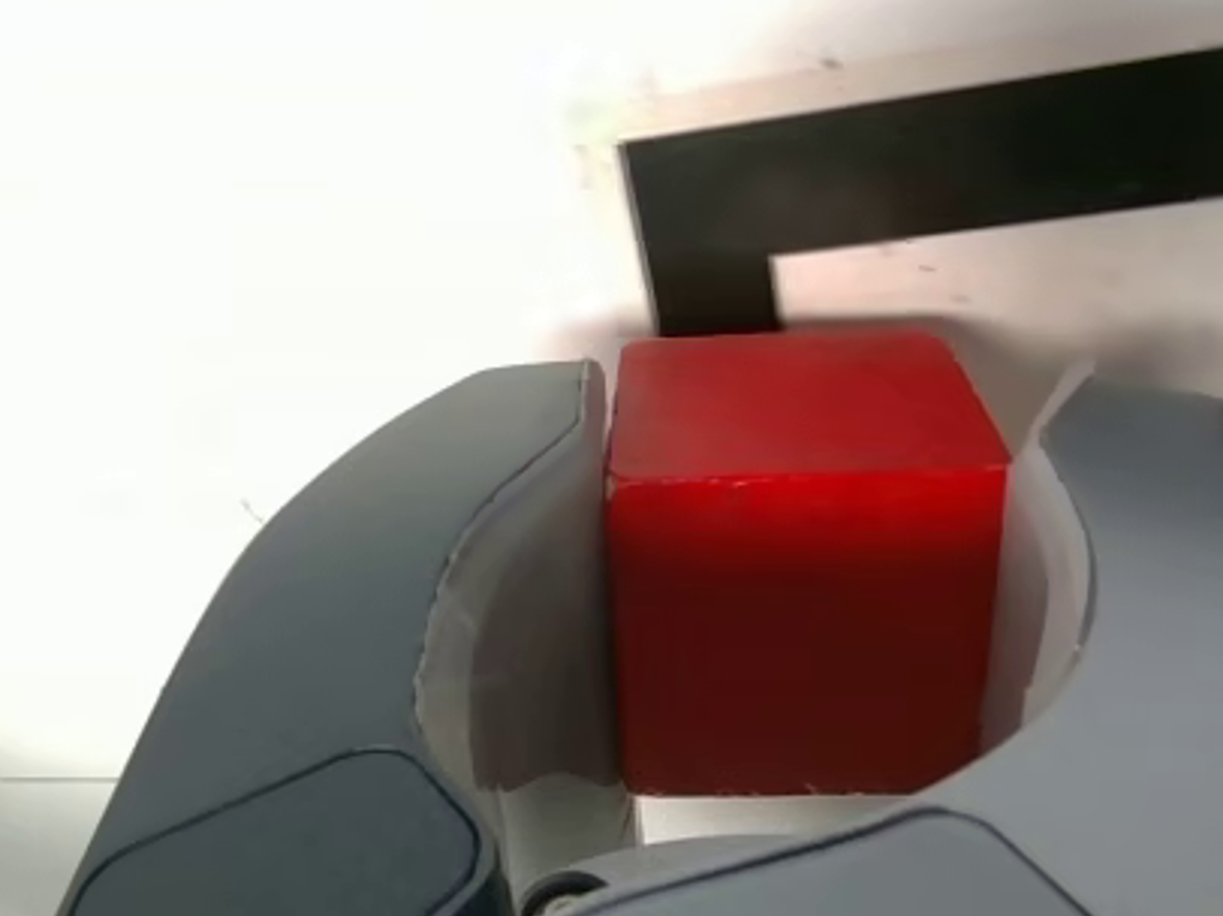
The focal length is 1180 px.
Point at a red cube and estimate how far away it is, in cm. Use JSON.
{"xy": [808, 480], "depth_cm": 11.1}
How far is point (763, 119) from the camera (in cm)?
14.9
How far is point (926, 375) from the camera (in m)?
0.132
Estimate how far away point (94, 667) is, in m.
0.224
